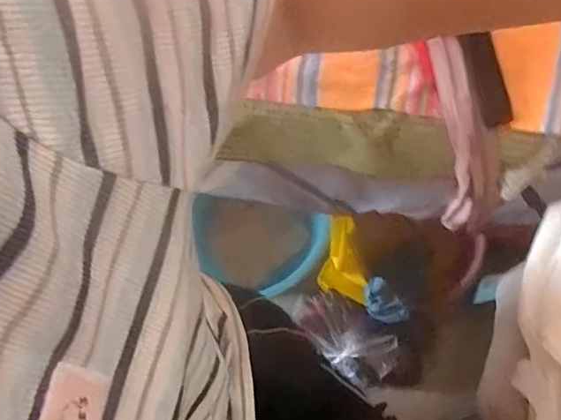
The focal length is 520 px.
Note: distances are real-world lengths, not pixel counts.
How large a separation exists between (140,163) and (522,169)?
433mm

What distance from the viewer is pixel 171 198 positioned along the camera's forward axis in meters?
0.259

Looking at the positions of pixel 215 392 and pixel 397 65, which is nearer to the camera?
pixel 215 392

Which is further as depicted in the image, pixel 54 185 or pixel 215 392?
pixel 215 392

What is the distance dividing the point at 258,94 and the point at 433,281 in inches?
18.58

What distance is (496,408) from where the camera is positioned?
0.559 metres

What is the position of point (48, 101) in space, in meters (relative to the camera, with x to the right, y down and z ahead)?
(-0.075, -0.034, 0.205)

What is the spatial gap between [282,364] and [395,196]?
286mm

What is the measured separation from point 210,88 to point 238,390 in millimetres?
260

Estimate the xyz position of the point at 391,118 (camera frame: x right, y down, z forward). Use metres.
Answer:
(0.119, -0.092, 0.548)

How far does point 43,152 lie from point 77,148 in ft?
0.042

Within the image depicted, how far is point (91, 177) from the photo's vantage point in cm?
22.2

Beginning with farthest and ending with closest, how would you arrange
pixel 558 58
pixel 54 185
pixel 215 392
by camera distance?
pixel 558 58, pixel 215 392, pixel 54 185

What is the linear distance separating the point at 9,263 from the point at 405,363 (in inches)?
30.82

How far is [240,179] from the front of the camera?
712 mm

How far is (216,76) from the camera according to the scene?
268 mm

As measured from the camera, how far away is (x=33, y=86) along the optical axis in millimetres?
200

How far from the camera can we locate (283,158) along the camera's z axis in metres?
0.646

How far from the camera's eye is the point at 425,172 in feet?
1.897

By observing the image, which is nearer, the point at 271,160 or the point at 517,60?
the point at 517,60

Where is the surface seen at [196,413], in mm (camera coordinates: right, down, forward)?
(-52, 130, 328)

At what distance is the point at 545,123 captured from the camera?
19.76 inches

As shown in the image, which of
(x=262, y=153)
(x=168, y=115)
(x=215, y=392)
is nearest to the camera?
(x=168, y=115)
